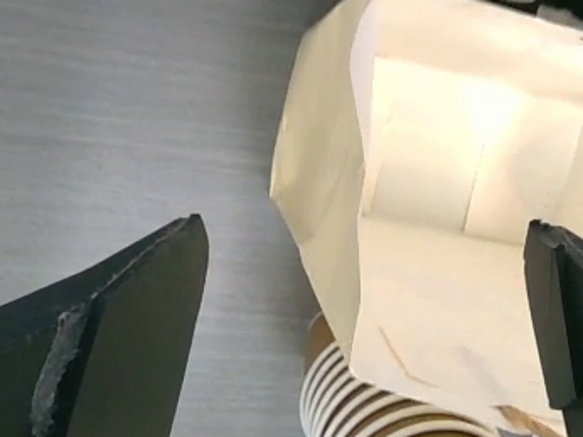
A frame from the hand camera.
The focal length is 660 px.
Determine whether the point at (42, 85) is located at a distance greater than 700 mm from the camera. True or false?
false
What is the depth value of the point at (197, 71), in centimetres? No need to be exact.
around 43 cm
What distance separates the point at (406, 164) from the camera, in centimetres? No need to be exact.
around 44 cm
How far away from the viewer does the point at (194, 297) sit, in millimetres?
around 142 mm
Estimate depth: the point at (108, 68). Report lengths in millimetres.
around 423 mm
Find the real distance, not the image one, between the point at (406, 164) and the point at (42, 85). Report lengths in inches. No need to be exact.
around 9 in
